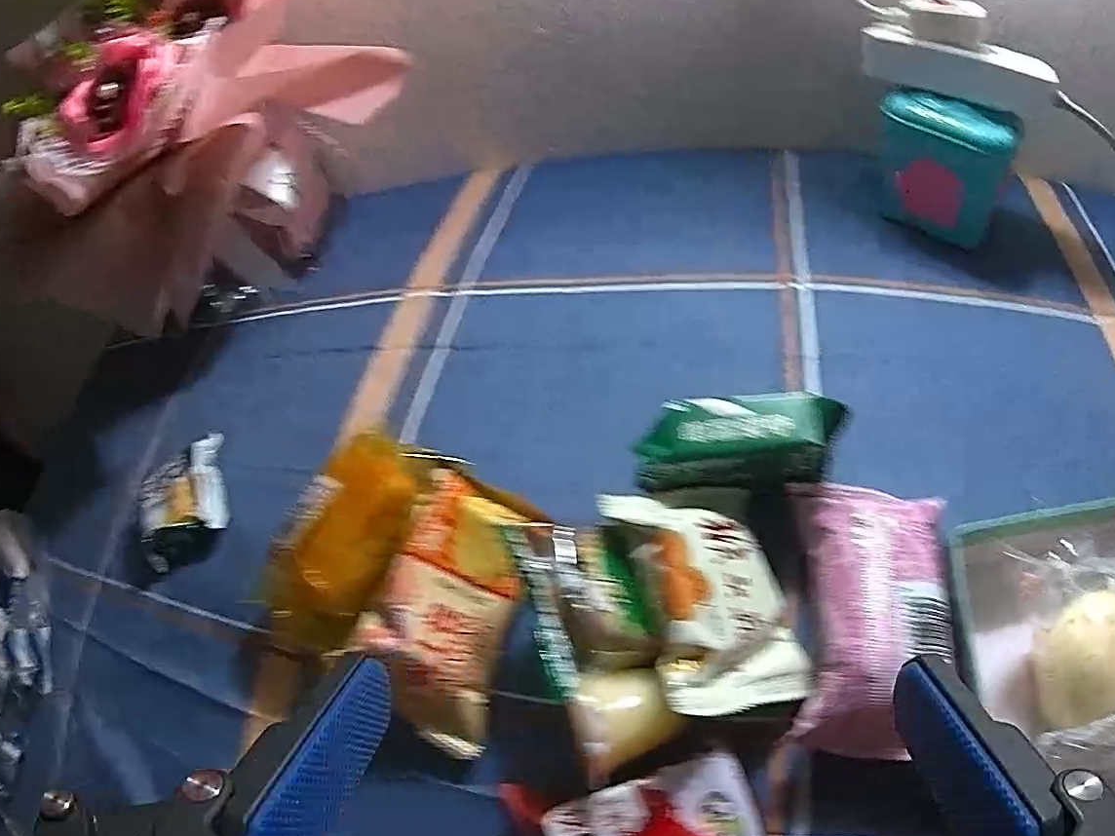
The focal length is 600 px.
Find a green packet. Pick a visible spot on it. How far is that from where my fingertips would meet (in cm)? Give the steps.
Where the fingertips would meet: at (636, 644), depth ≈ 13.1 cm
Green packet: at (756, 439), depth ≈ 21.9 cm
Ahead = object depth - fingertip depth = 21.9 - 13.1 = 8.8 cm
Right of the fingertips ≈ 4.4 cm
Down from the fingertips ≈ -5.3 cm
Total distance = √(ahead² + right² + down²) = √(8.8² + 4.4² + (-5.3)²) = 11.2 cm
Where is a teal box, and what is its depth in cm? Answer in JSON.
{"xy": [945, 154], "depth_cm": 26.8}
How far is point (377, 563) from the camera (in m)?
0.24
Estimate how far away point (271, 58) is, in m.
0.23
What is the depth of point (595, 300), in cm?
32.3
